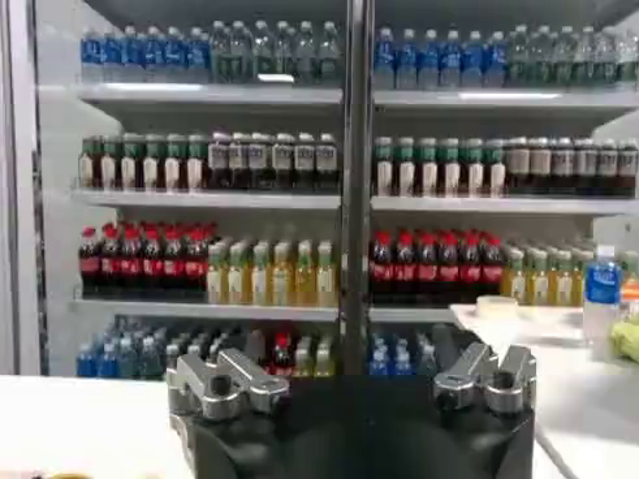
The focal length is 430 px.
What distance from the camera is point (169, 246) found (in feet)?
4.707

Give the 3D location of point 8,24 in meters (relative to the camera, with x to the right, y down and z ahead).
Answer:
(-1.396, -0.966, 2.002)

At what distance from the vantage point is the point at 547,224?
162.2 cm

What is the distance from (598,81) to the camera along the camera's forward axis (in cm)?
137.4

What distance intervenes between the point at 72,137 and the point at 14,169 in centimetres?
81.9

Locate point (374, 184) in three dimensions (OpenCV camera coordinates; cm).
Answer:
(17.6, -17.6, 138.1)

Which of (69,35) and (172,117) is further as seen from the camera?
(172,117)

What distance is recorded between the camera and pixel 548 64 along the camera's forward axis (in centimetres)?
137.4

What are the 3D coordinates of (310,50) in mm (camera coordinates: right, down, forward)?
(-28, -616, 1415)

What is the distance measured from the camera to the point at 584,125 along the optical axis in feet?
5.198

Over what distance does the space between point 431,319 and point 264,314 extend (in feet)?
1.730

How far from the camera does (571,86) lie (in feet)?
4.580

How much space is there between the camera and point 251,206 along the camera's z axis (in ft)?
4.546

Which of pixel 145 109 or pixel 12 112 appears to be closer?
pixel 145 109

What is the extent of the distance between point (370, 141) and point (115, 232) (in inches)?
36.54

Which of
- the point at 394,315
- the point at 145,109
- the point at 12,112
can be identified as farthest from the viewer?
the point at 12,112

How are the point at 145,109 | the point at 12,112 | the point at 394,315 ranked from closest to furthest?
the point at 394,315 → the point at 145,109 → the point at 12,112

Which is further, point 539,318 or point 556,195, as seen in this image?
point 556,195

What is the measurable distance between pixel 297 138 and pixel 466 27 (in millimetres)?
705

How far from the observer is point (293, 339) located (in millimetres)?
1513

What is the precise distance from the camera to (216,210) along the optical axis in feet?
5.598

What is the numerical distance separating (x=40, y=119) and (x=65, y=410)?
1099 millimetres

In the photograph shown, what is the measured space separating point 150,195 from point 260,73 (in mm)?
539
